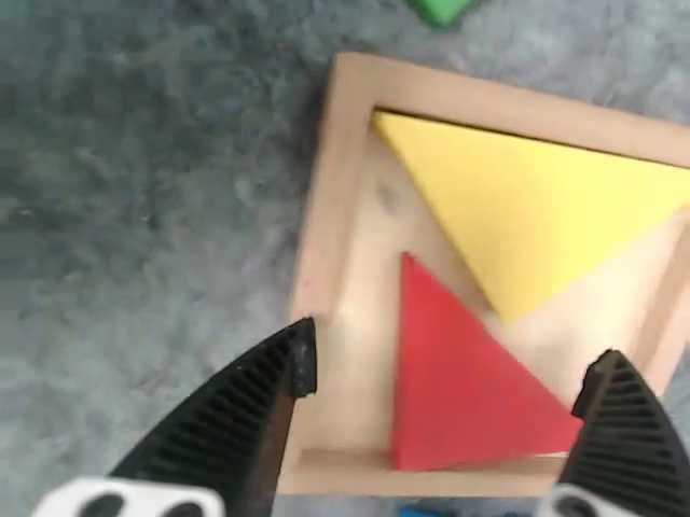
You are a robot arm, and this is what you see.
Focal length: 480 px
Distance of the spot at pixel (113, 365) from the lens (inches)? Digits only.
5.2
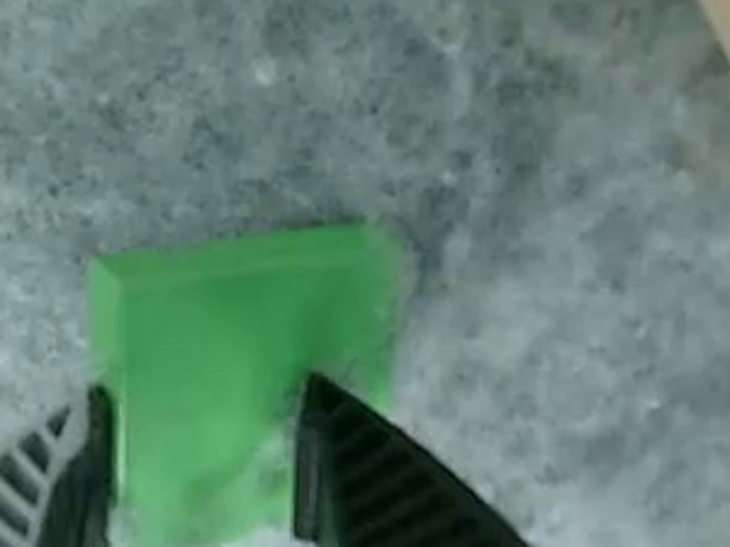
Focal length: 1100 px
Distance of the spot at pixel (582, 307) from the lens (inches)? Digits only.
5.2
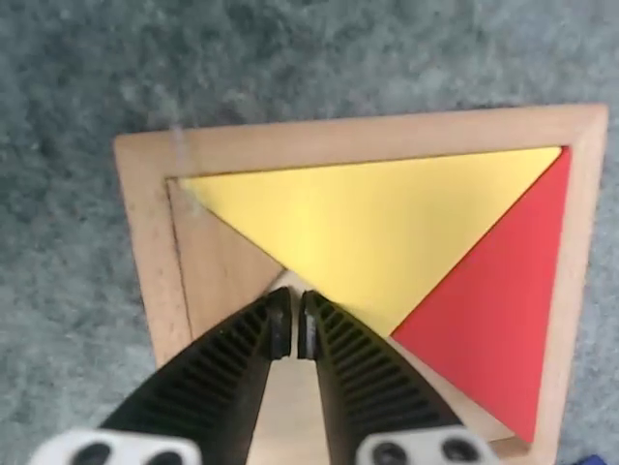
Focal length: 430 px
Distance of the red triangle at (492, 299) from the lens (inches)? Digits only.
5.1
